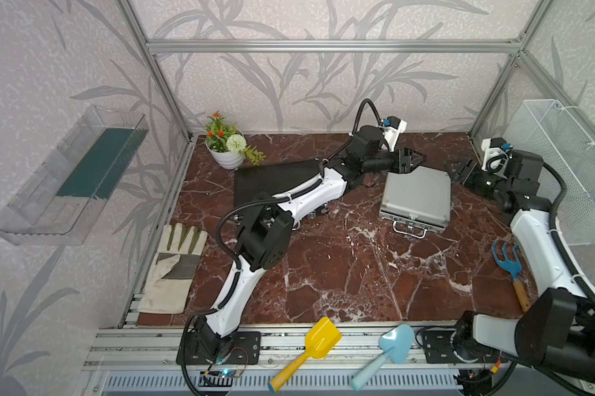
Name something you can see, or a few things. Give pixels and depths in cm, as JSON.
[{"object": "yellow toy shovel", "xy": [320, 340], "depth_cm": 76.2}, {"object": "potted plant white pot", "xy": [227, 144], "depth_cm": 99.4}]
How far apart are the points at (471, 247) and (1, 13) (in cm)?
123.0
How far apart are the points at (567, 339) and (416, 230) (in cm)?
52.7
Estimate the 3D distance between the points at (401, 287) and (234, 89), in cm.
86.6
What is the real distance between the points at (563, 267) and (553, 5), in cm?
77.4
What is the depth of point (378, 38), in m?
0.970
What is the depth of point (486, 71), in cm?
106.3
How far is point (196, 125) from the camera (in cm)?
123.8
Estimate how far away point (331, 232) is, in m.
0.956
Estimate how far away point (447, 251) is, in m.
0.921
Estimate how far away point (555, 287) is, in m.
0.430
